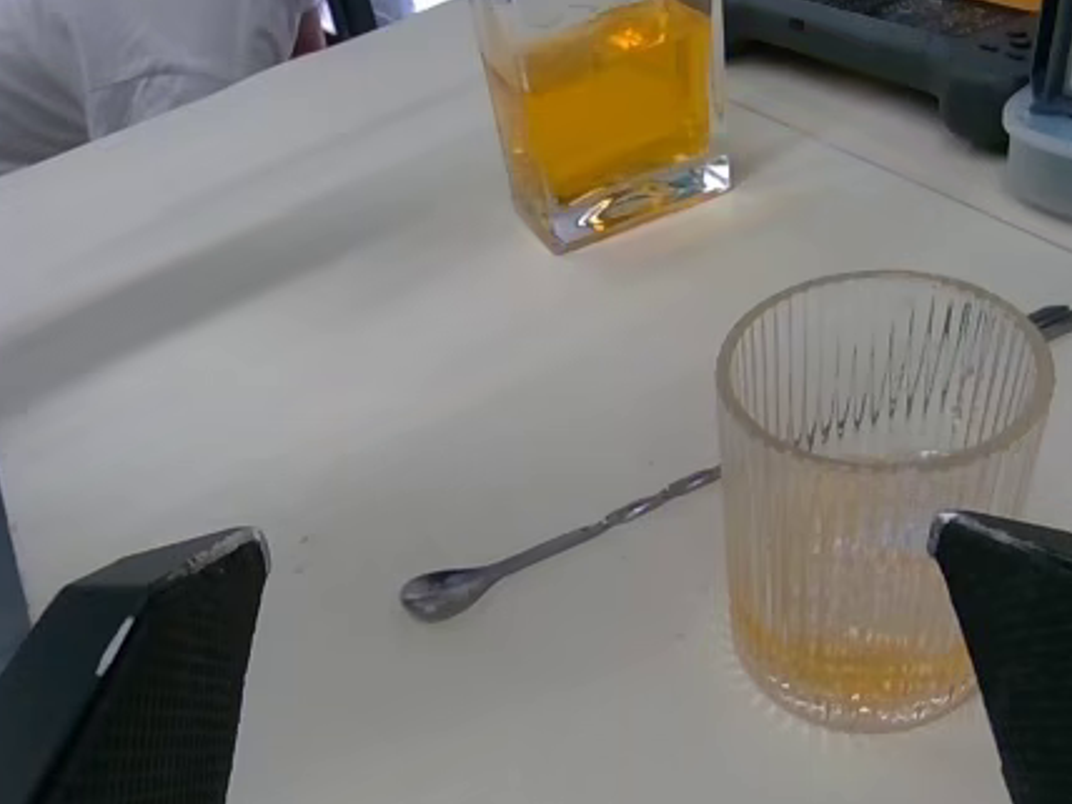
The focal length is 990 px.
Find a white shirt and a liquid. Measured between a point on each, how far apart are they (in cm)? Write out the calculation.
White shirt: at (98, 11), depth ≈ 79.3 cm
Liquid: at (604, 103), depth ≈ 40.2 cm
Gap across the image ≈ 43.7 cm
Depth gap = 79.3 - 40.2 = 39.1 cm
Distance = √(gap across the image² + depth gap²) = √(43.7² + 39.1²) = 58.6 cm
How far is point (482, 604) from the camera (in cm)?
29.7
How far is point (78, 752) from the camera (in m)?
0.06
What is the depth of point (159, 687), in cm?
7.4
